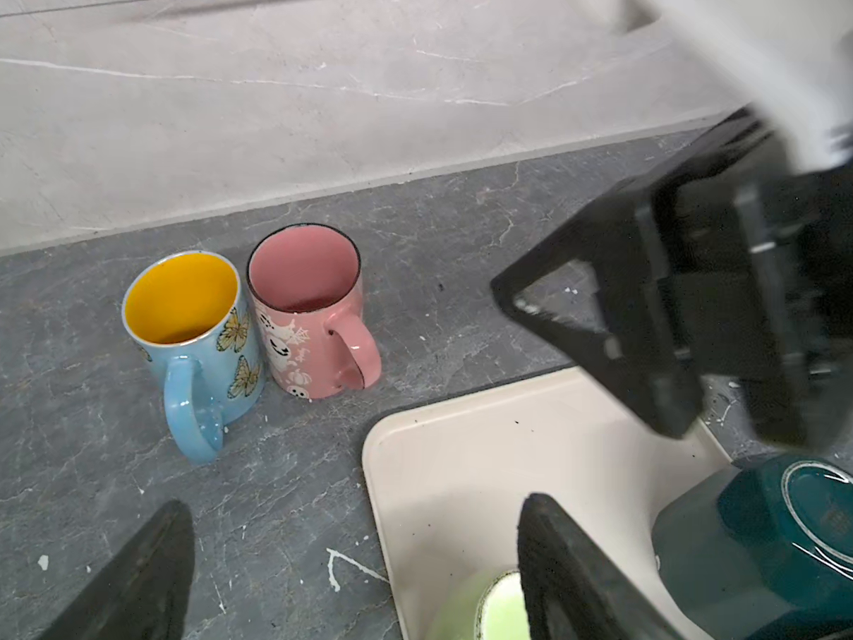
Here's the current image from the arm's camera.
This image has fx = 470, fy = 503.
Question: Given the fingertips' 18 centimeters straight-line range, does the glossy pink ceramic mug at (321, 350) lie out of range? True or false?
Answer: true

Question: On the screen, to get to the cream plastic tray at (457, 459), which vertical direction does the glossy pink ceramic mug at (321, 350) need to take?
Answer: down

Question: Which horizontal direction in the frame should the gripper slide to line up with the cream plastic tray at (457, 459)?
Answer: right

